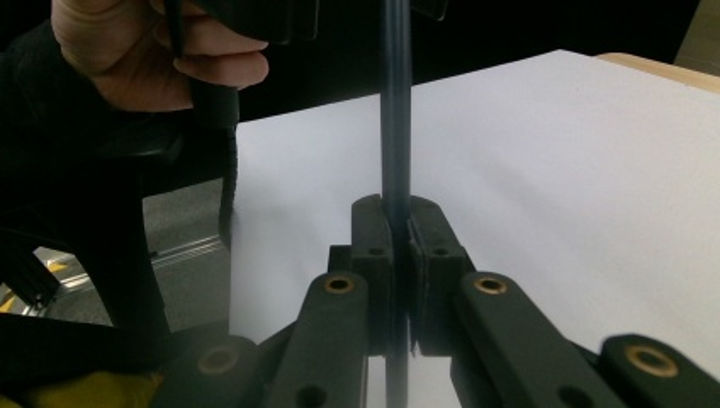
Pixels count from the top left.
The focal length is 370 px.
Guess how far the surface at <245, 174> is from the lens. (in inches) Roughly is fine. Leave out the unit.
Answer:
15
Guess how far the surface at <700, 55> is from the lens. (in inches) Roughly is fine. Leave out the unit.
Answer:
51
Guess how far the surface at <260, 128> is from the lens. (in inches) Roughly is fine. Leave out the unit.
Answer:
19
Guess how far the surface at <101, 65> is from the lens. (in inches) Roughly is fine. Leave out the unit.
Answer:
8
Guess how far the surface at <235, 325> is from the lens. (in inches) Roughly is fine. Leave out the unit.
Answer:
9
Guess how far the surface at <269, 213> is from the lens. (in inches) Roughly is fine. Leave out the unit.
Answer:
13
